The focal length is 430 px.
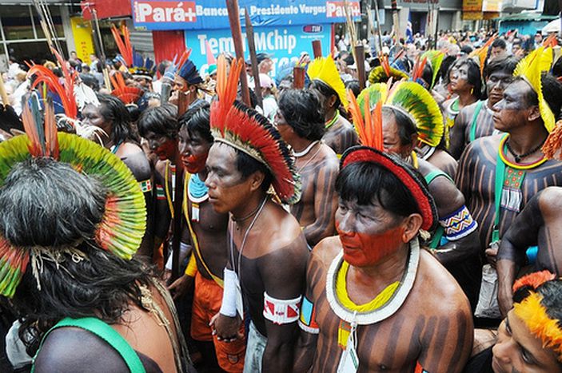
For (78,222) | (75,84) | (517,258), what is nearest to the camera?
(78,222)

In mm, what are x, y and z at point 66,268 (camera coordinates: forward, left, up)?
(1342, 671, -258)

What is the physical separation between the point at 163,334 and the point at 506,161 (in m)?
2.44

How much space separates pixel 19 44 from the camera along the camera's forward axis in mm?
18438

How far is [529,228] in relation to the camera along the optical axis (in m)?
2.22

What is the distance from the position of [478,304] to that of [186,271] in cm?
216

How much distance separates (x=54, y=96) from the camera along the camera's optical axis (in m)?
5.04

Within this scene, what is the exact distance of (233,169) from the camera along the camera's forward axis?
2.27 meters

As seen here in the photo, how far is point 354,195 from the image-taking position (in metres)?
1.76

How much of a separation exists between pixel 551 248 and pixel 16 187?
7.33 feet

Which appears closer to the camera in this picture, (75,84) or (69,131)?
(69,131)

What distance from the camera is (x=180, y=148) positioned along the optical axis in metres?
2.96

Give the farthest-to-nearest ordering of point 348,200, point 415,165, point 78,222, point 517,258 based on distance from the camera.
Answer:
point 415,165, point 517,258, point 348,200, point 78,222

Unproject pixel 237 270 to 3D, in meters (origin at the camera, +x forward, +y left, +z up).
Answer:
(2.44, 0.25, -0.48)

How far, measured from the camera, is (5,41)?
58.4ft

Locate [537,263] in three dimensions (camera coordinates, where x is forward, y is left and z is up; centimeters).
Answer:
(213, -127, -38)

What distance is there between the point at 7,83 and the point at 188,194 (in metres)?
8.14

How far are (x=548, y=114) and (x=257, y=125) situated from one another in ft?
6.30

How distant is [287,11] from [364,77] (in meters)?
9.87

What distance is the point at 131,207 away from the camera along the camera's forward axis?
1.53 meters

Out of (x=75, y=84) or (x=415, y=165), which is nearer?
(x=415, y=165)

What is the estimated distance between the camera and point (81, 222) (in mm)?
1319
